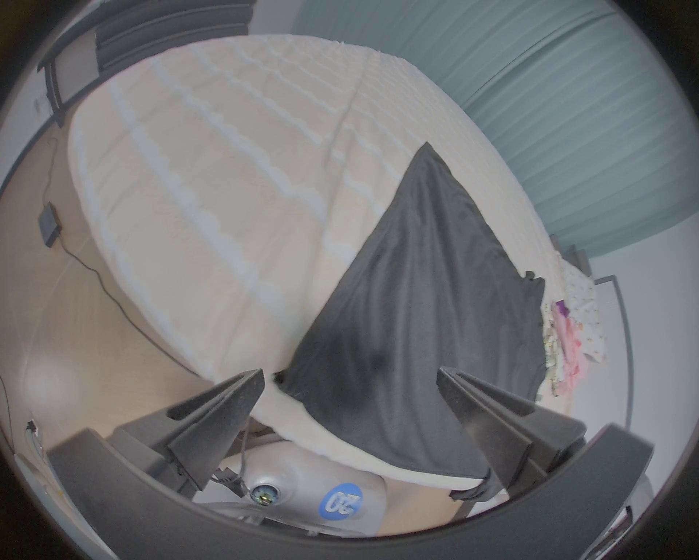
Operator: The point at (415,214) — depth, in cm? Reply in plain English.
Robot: The camera's distance to the point at (415,214) comes out to 21.4 cm.
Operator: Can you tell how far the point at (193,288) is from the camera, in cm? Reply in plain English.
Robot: The camera depth at the point at (193,288) is 11.1 cm.
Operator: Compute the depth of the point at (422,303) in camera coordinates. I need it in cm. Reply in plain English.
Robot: The point at (422,303) is at a depth of 18.4 cm.
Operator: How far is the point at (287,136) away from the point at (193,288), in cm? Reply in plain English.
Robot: distance from the point at (287,136) to the point at (193,288) is roughly 17.8 cm
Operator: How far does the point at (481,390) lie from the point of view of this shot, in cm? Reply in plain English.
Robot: From where the picture was taken, the point at (481,390) is about 6.1 cm away.
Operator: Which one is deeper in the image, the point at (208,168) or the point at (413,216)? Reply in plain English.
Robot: Between the point at (413,216) and the point at (208,168), the more distant from the lens is the point at (413,216).
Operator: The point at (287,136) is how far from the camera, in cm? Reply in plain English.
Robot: The z-distance from the camera to the point at (287,136) is 17.1 cm.
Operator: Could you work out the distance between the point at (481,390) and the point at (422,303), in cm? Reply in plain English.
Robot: The distance separating the point at (481,390) and the point at (422,303) is roughly 12.7 cm.
